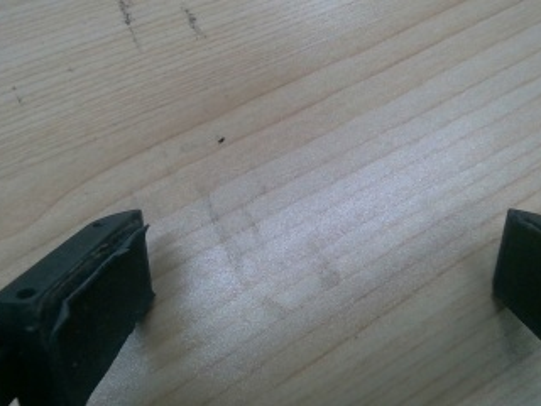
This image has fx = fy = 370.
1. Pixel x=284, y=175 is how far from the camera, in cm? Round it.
Looks like 11 cm.
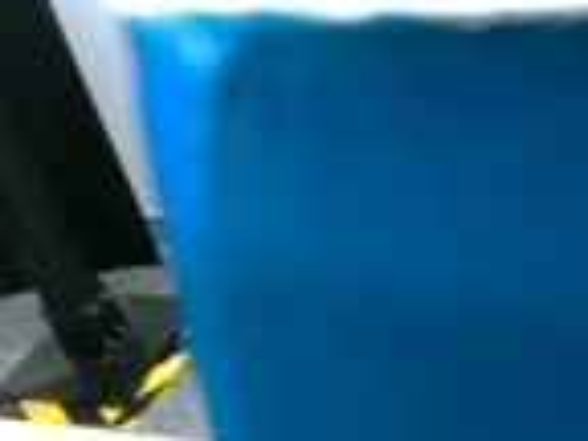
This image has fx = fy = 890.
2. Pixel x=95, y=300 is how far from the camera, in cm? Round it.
Looks like 166 cm.
